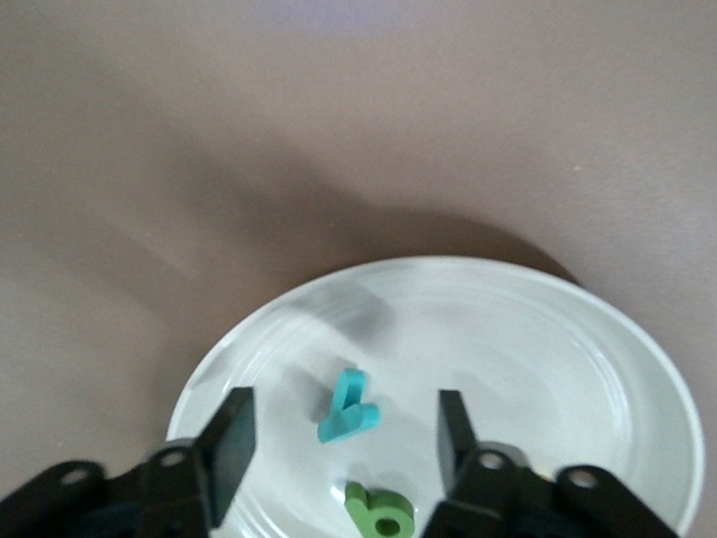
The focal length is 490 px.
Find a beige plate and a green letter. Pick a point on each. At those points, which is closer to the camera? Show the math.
Beige plate: at (608, 335), depth ≈ 16.8 cm
Green letter: at (380, 511), depth ≈ 20.7 cm
Depths: 16.8 < 20.7
Closer to the camera: beige plate
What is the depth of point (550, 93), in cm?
15.8
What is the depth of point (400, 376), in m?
0.188
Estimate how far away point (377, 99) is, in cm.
15.9
